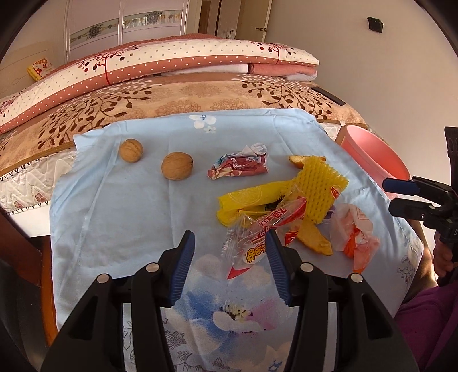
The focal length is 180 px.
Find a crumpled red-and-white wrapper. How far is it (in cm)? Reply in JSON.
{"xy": [240, 166], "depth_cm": 22.0}
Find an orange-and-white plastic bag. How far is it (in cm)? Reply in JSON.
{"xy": [355, 237], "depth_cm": 14.8}
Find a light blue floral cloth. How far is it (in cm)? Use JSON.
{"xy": [120, 217], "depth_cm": 16.3}
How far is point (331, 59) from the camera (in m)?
1.153
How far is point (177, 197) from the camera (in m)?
0.194
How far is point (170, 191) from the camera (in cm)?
19.7
